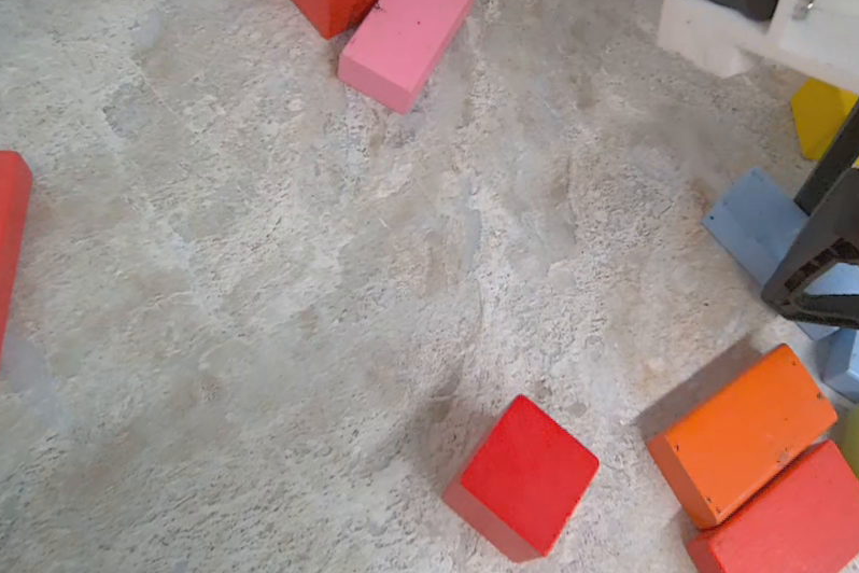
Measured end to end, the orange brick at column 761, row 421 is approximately 5.9 cm.
